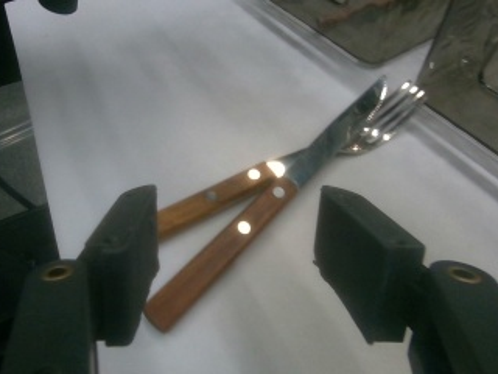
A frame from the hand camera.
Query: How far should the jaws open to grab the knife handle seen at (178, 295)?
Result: 1.3 cm
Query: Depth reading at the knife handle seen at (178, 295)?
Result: 15.4 cm
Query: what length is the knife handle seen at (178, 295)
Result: 9.7 cm
